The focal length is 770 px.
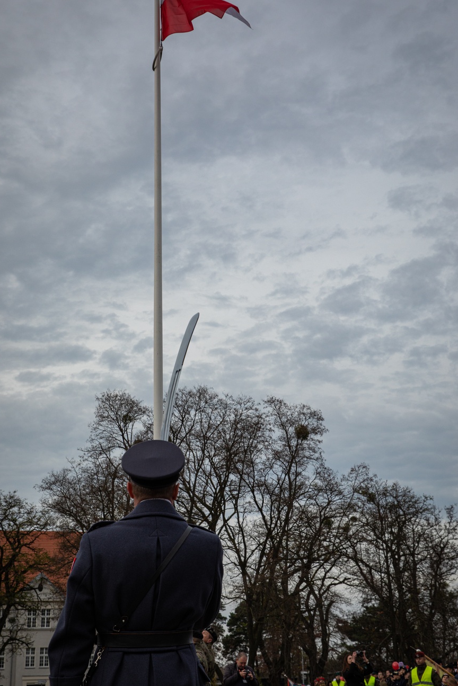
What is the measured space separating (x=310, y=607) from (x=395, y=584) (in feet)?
20.4

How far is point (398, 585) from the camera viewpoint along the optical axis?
40.3m

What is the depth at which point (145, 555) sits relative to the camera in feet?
11.1

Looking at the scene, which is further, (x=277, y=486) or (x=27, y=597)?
(x=27, y=597)

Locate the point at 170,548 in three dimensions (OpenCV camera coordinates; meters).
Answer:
(-0.26, 0.93, 3.45)

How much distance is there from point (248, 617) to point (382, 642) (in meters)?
9.11

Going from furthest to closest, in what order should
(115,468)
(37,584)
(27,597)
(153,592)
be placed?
(37,584), (27,597), (115,468), (153,592)

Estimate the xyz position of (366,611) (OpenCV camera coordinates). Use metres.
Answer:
(8.21, 16.11, 45.99)

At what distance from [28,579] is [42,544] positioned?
1979 centimetres

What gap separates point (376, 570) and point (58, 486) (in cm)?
1702

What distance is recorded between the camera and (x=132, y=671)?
10.7 feet

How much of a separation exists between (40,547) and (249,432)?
18518 mm

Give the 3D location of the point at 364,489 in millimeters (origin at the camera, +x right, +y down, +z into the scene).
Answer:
(6889, 7478, 39150)

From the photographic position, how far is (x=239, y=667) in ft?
46.7

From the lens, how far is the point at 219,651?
73911 millimetres

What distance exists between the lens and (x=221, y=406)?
128 feet

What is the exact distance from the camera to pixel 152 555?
3.40 m

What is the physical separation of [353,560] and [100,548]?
3628cm

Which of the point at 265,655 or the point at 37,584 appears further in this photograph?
the point at 37,584

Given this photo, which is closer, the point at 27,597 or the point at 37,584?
the point at 27,597

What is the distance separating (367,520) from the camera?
39344 millimetres

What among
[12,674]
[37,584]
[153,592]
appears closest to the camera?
[153,592]

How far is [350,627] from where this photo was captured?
4927cm
